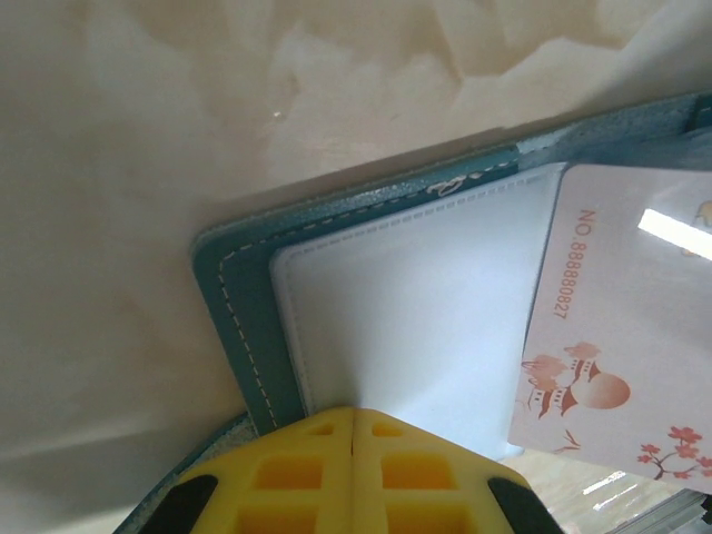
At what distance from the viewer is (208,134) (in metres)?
0.059

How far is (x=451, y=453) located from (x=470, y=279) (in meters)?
0.033

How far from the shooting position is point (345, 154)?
0.223 ft

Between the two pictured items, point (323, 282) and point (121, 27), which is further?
point (323, 282)

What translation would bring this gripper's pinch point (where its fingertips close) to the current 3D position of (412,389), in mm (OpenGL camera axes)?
(13, 8, -3)

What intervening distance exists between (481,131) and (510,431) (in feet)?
0.280

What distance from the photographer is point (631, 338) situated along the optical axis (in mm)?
92

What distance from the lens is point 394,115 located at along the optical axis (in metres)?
0.068

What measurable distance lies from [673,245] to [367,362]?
0.061 m

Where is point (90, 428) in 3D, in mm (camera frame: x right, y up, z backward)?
(-45, -28, -76)

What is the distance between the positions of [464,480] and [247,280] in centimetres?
4.4

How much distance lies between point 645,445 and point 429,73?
99 millimetres

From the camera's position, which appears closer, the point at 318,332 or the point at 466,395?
the point at 318,332

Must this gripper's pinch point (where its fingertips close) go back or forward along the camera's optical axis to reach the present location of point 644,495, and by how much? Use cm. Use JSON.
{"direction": "forward", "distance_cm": 15.3}

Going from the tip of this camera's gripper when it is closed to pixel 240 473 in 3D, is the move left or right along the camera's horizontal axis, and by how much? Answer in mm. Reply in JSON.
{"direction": "left", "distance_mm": 17}

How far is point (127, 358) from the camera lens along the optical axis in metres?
0.071

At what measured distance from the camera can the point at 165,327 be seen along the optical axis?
7.1 centimetres

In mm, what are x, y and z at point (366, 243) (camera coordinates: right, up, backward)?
(3, 5, -73)

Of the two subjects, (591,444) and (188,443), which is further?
(591,444)

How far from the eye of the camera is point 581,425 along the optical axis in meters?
0.109

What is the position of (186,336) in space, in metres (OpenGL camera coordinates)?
(-0.027, -0.011, -0.074)

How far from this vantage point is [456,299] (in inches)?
3.47

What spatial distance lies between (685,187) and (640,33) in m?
0.029

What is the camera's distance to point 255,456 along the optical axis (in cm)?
7.0

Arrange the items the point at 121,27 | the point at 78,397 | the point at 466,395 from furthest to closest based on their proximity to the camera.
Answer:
1. the point at 466,395
2. the point at 78,397
3. the point at 121,27

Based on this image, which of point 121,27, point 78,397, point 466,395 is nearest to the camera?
point 121,27

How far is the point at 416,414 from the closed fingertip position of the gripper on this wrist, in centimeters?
1.7
